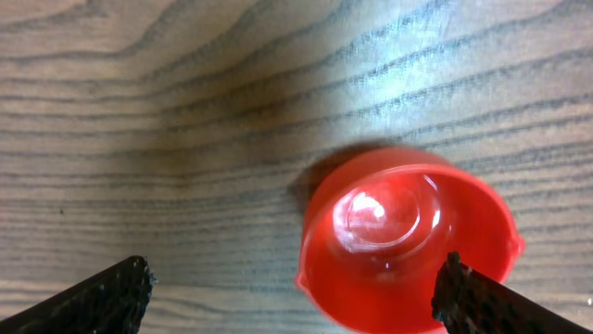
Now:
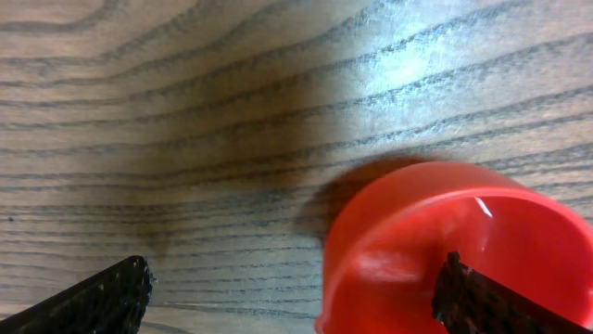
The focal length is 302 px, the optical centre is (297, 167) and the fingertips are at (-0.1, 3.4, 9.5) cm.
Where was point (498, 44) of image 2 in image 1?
[461, 68]
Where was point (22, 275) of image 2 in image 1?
[70, 259]
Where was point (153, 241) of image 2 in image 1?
[179, 230]
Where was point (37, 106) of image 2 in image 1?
[86, 118]
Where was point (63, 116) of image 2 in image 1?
[107, 126]
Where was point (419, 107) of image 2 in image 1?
[399, 119]
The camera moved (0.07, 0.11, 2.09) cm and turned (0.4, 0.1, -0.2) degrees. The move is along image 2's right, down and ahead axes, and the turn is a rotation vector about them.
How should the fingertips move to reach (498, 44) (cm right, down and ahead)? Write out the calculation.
Same point in image 1: (461, 68)
Lens distortion: small
Corrected for the turn = (461, 68) rotated by (-0.4, -0.1, 0.2) degrees = (460, 71)
Parallax in x = 460 - 498 = -38 px
Pixels from centre = 460 - 297 = 163 px
Depth = (focal length * move right - pixels from centre * move ahead) / parallax = (302 * 0.07 - 163 * 2.09) / (-38) = (21.14 - 340.67) / (-38) = -319.53 / (-38) = 8.4 cm
Right of the camera = (x - centre x) * depth / focal length = (498 - 297) * 8.4 / 302 = 5.6 cm
Down from the camera = (y - centre y) * depth / focal length = (44 - 167) * 8.4 / 302 = -3.4 cm
From the fingertips = (right, down, depth) - fingertips = (5.6, -3.4, 8.4) - (-0.1, 3.4, 9.5) = (5.7, -6.8, -1.1) cm
If I closed now, would that point be between the fingertips? no
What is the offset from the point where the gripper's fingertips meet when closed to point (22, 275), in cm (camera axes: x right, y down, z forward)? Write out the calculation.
Same point in image 1: (70, 259)
Lens distortion: small
Corrected for the turn = (70, 259) rotated by (-0.4, -0.1, 0.2) degrees = (68, 261)
Parallax in x = 68 - 22 = 46 px
Pixels from centre = 68 - 297 = -229 px
Depth = (focal length * move right - pixels from centre * move ahead) / parallax = (302 * 0.07 - (-229) * 2.09) / 46 = (21.14 - (-478.61)) / 46 = 499.75 / 46 = 10.9 cm
Right of the camera = (x - centre x) * depth / focal length = (22 - 297) * 10.9 / 302 = -9.9 cm
Down from the camera = (y - centre y) * depth / focal length = (275 - 167) * 10.9 / 302 = 3.9 cm
From the fingertips = (right, down, depth) - fingertips = (-9.9, 3.9, 10.9) - (-0.1, 3.4, 9.5) = (-9.8, 0.5, 1.4) cm
If I closed now, would that point be between the fingertips? no
